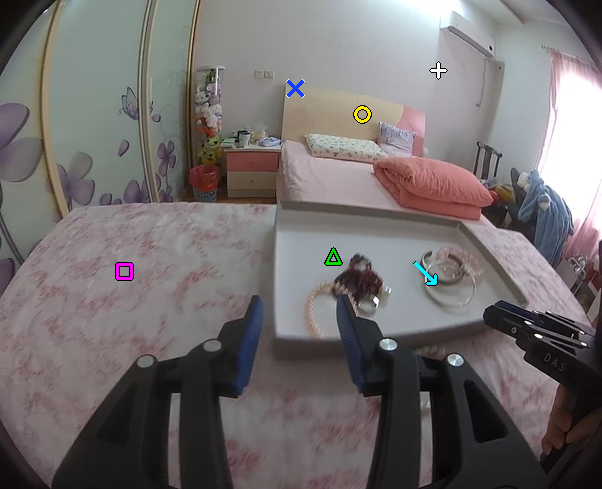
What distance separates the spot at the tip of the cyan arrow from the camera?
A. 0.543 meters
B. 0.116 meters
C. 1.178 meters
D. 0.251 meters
D. 0.251 meters
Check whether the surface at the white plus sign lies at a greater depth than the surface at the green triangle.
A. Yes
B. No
A. Yes
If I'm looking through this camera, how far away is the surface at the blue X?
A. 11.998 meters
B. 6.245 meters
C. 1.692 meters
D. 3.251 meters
C. 1.692 meters
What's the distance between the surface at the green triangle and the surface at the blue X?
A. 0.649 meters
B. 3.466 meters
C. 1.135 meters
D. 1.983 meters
D. 1.983 meters
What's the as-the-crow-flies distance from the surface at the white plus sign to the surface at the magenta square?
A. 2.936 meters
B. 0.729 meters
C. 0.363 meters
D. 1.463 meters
A. 2.936 meters
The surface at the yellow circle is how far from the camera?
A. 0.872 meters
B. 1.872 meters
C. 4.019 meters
B. 1.872 meters
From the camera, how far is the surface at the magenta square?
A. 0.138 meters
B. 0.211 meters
B. 0.211 meters
